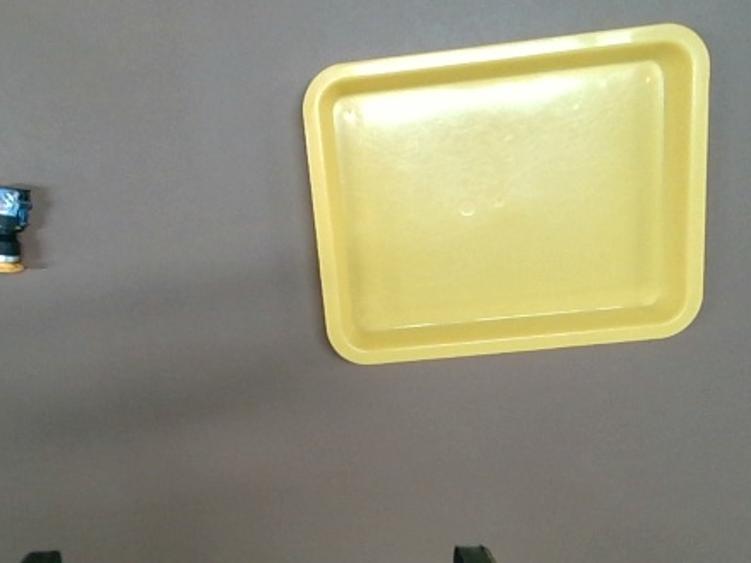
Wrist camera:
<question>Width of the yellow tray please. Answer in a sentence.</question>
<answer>The yellow tray is approximately 33.3 cm in width.</answer>
